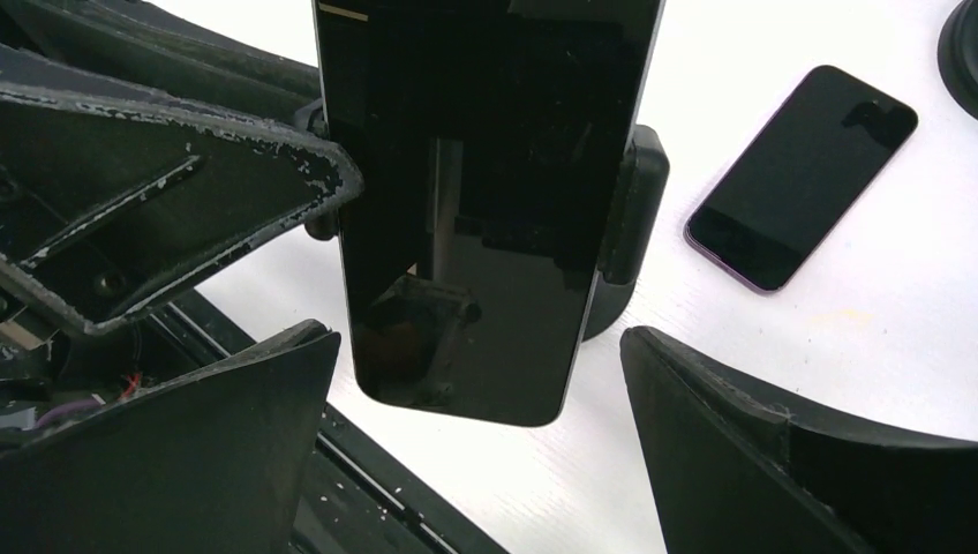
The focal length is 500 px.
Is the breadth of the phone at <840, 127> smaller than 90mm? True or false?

True

